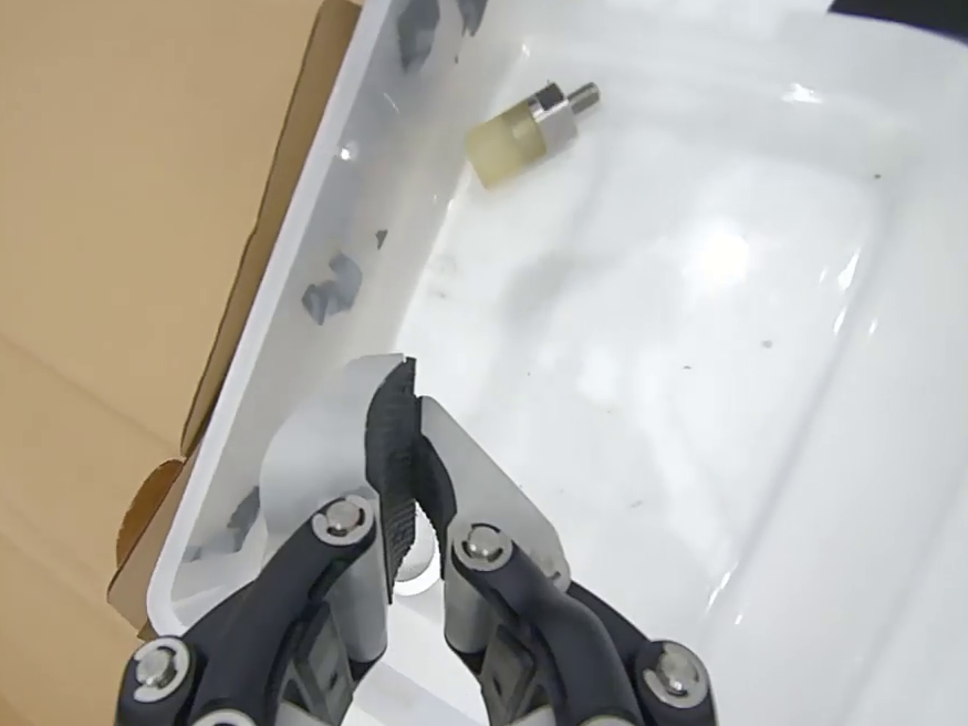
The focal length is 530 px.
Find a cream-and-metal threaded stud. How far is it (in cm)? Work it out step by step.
Position in the image: (530, 132)
Edge pixels: (471, 167), (599, 90)
Apparent size = sqrt((599 - 471)**2 + (167 - 90)**2) = 149 px
Real size ~ 6.2 cm
Depth = focal length * real size / apparent size = 530 * 6.2 / 149 = 22.1 cm
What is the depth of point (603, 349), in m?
0.227
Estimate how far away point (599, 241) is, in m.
0.229
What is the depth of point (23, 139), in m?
0.288
